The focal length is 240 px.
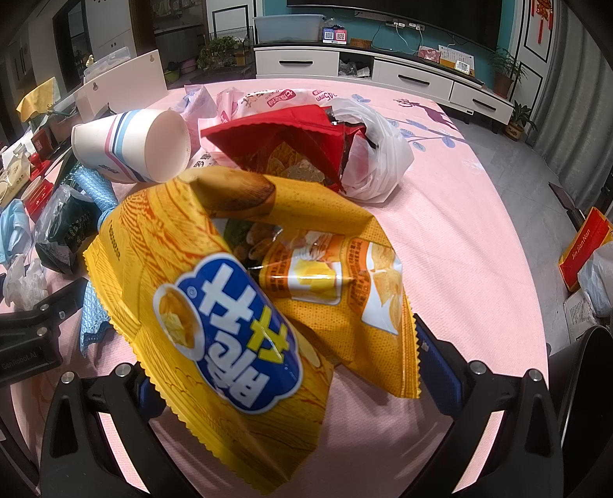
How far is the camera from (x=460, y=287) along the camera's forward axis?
0.16 metres

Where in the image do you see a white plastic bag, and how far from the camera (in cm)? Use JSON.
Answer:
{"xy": [377, 160], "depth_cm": 16.6}

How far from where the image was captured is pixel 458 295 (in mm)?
155

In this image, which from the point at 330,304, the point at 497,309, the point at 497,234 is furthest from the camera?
the point at 497,234

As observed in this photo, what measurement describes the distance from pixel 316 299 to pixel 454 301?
0.402 feet

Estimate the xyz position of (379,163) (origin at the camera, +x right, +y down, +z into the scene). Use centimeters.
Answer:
(5.5, -6.4, 16.7)

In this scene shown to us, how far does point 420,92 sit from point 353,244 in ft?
6.16

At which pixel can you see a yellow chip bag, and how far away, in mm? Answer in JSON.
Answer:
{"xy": [244, 293], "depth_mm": 61}

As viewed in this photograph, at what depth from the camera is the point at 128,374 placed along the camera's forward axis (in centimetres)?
6.1

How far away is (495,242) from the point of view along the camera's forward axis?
0.18 metres

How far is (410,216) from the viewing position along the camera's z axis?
19.7cm

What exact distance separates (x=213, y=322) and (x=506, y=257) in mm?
249

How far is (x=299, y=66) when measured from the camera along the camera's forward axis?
1364mm

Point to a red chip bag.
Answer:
(291, 148)

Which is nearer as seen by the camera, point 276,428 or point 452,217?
point 276,428

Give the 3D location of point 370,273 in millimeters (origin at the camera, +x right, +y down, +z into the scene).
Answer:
(24, 9, 89)

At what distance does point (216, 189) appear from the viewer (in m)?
0.07

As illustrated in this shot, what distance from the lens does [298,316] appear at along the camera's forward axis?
0.10 m

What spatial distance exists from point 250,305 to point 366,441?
0.11 meters

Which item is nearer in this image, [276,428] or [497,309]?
[276,428]
